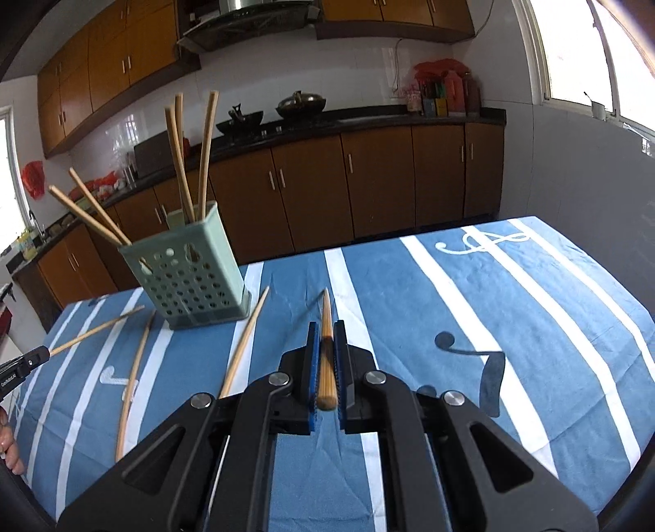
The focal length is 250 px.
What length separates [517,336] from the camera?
8.50 inches

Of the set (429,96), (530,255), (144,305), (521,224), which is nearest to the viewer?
(530,255)

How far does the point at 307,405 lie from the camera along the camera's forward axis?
6.5 cm

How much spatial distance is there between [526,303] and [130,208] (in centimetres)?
188.0

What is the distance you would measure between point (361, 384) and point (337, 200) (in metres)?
1.439

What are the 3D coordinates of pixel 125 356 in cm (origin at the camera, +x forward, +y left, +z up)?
(26.9, 30.0, -13.5)

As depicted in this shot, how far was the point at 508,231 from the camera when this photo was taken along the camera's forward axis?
1.303ft

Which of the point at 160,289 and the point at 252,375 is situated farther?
the point at 160,289

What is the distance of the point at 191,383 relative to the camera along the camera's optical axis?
0.768ft

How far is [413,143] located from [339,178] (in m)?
0.487

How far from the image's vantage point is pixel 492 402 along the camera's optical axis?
16.7cm

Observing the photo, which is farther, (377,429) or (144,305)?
(144,305)

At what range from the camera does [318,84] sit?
1511 mm

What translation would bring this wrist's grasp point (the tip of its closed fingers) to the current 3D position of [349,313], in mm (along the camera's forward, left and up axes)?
(170, -26, -20)

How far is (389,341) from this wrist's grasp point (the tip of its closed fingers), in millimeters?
147

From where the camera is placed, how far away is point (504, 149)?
131.9cm

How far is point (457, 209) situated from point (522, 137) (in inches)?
28.81

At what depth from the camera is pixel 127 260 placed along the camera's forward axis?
0.779 ft

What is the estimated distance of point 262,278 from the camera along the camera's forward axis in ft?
1.270

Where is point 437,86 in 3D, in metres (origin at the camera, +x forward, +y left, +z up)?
(1.420, -0.833, 1.355)

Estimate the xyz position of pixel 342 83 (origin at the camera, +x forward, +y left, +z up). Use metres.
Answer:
(1.525, -0.117, 1.355)

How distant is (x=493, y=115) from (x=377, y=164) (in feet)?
3.379

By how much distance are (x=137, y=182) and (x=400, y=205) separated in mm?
1909

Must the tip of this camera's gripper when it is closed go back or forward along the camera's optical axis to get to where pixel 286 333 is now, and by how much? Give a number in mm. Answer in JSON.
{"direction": "forward", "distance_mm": 157}

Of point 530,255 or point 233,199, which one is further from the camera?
point 233,199

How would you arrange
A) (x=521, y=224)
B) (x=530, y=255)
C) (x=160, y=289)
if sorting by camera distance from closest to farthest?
(x=160, y=289) < (x=530, y=255) < (x=521, y=224)

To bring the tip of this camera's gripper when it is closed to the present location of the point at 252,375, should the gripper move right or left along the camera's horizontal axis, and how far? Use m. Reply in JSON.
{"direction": "left", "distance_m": 0.079}
